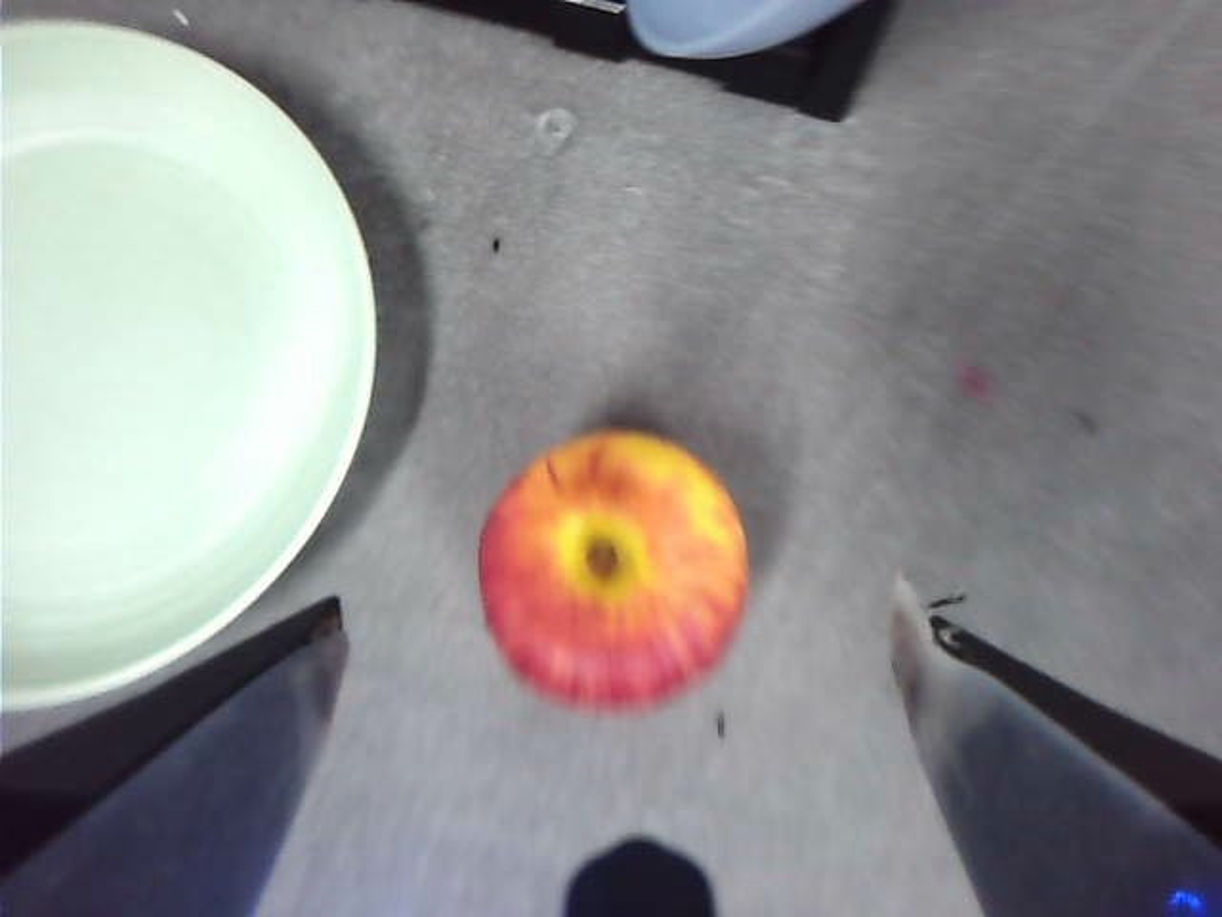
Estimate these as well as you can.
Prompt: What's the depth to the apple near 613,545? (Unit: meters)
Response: roughly 0.207 m

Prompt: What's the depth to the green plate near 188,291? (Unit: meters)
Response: roughly 0.271 m

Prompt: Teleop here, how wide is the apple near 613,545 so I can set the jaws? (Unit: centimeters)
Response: roughly 6.5 cm

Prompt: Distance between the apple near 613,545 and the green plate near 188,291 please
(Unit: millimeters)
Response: roughly 165 mm

